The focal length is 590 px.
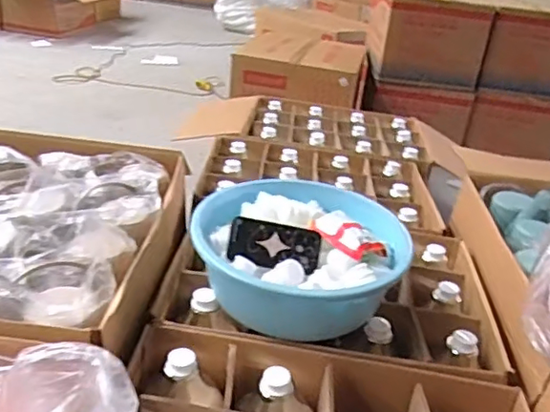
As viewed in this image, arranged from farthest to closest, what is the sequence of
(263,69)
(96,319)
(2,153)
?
(263,69)
(2,153)
(96,319)

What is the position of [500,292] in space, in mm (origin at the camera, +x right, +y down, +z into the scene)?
(418, 160, 1090)

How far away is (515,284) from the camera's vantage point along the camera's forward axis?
3.486ft

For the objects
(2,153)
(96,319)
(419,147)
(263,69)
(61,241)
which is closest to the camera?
(96,319)

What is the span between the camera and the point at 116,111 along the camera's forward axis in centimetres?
280.2

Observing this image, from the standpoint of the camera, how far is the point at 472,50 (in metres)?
2.32

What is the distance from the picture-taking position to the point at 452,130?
2.48m

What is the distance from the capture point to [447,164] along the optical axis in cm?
160.8

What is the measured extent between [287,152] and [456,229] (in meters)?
0.49

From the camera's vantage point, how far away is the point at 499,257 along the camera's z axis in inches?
44.14

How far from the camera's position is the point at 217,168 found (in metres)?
1.55

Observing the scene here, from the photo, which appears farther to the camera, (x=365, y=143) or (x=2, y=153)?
(x=365, y=143)

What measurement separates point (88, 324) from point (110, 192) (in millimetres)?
424

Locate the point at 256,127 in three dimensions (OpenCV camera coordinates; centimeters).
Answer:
(-5.6, -23.8, 178.1)

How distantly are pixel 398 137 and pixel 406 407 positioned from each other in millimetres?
1086

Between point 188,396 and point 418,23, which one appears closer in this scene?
point 188,396

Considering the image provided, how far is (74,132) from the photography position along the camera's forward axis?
2.58 m

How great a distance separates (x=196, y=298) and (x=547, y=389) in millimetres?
559

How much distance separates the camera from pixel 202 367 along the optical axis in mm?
925

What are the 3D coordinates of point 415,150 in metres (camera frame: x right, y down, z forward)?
(0.411, -0.163, 1.716)

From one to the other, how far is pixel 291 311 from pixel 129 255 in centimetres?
31.3

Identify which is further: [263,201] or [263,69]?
[263,69]

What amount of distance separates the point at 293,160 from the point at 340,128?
0.34 m
